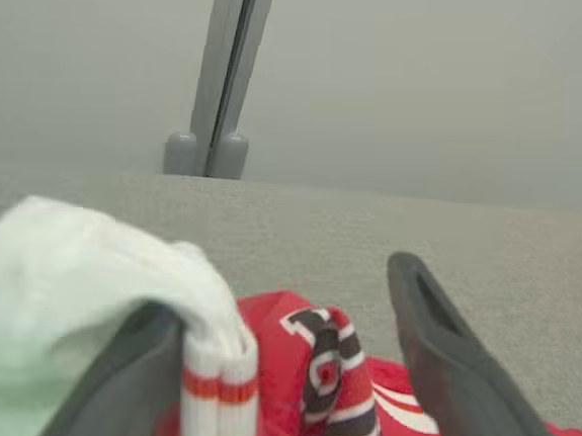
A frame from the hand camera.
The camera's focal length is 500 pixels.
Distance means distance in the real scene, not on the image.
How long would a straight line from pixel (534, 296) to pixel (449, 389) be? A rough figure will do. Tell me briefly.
13 in or so.
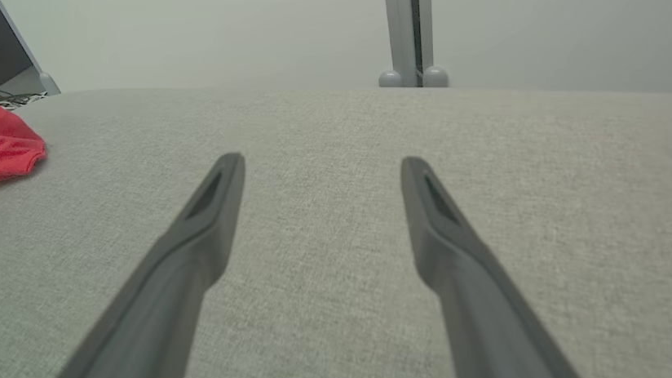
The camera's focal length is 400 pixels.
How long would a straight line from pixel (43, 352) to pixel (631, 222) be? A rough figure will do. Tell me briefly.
11 in or so.
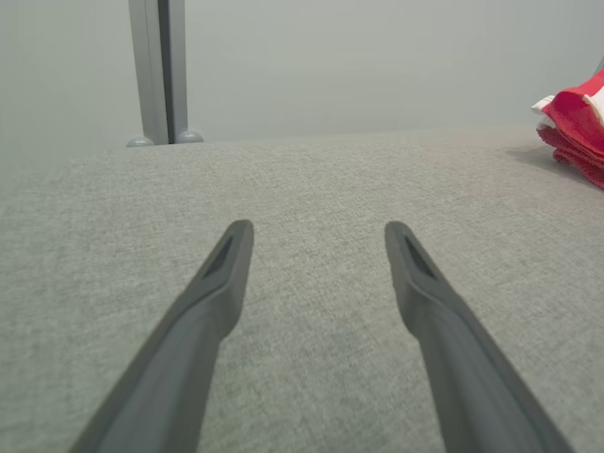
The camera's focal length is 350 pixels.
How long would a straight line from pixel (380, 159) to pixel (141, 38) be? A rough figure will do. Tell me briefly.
14 in or so.
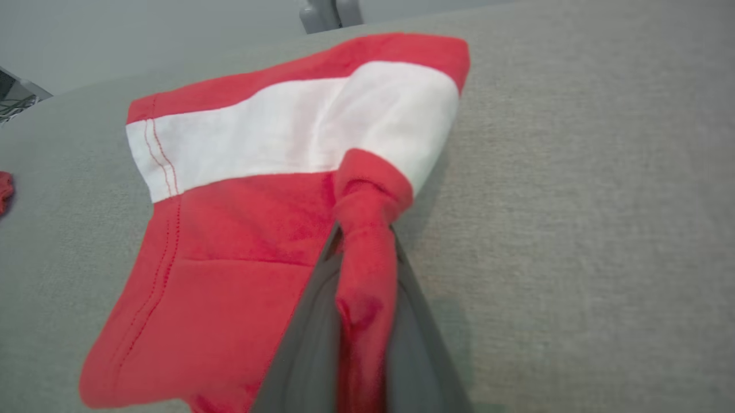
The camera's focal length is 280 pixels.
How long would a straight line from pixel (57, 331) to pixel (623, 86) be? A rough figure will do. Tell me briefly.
15 in or so.
